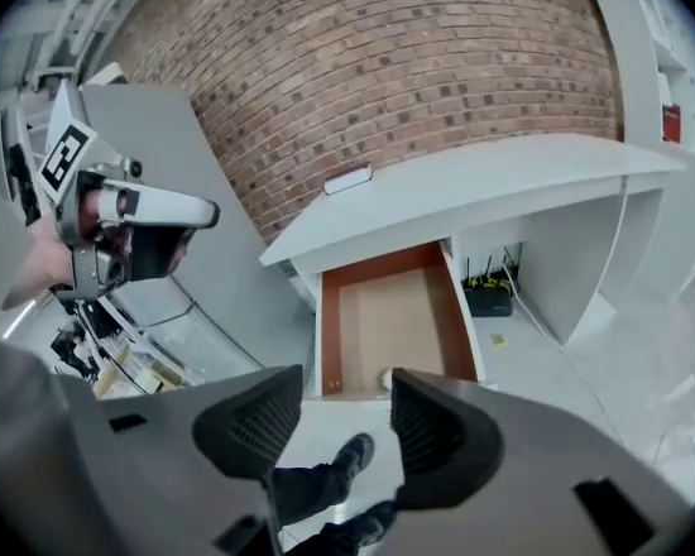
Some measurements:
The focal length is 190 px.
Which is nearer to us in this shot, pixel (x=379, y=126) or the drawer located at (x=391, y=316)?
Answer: the drawer located at (x=391, y=316)
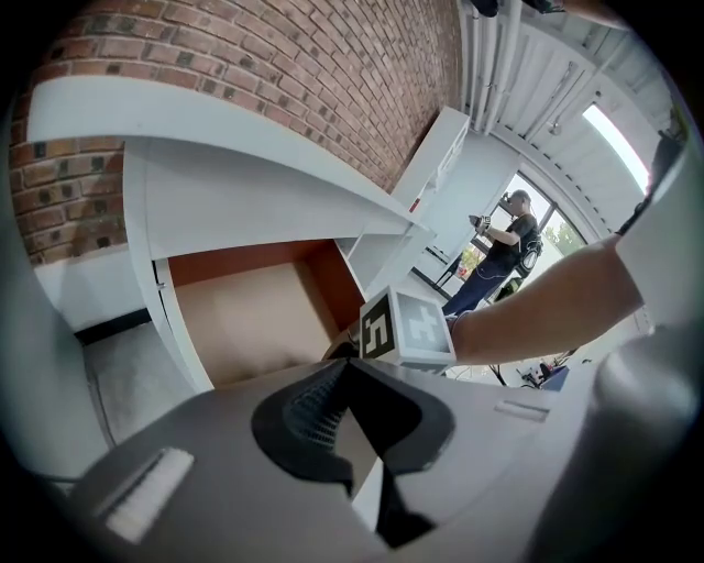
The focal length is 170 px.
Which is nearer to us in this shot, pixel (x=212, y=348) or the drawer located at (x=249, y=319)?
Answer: pixel (x=212, y=348)
